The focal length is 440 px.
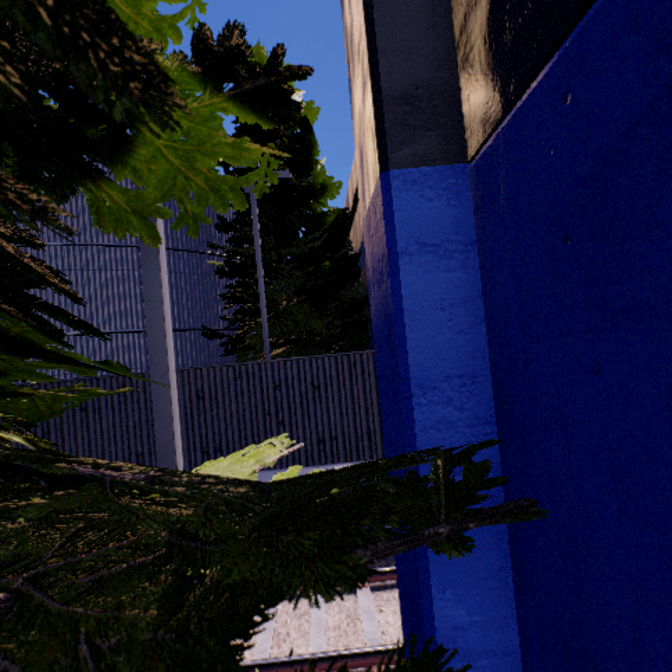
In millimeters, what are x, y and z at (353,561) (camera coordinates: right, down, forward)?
(29, 392, 756)

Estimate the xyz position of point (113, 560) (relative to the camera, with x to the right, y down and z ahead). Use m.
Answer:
(-0.48, 0.48, 0.92)

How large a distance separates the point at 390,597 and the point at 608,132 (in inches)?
298

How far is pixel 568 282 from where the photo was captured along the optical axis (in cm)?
169

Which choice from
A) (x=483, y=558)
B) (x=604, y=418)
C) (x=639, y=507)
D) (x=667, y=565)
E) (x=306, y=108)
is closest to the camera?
(x=667, y=565)

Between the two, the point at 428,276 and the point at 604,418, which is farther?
the point at 428,276

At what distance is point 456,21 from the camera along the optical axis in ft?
8.45

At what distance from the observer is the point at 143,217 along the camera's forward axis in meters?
3.19

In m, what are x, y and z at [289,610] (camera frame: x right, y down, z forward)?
(-0.76, 4.44, 7.01)

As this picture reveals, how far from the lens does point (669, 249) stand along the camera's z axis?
1.21 meters

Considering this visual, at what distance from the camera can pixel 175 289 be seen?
1689 cm

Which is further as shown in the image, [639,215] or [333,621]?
[333,621]

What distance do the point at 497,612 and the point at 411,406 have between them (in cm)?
122

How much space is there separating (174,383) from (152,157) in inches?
78.6

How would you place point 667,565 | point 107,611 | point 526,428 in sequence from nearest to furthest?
point 107,611, point 667,565, point 526,428

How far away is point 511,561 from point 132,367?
15637 mm

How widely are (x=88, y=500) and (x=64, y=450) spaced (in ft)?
33.3

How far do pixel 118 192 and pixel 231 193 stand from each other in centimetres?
75

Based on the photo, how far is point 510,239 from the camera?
2.13 m

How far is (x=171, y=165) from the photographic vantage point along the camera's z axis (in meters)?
2.89

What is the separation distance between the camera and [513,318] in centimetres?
216

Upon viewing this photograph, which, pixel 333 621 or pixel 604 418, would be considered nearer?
pixel 604 418

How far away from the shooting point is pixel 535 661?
7.25 feet
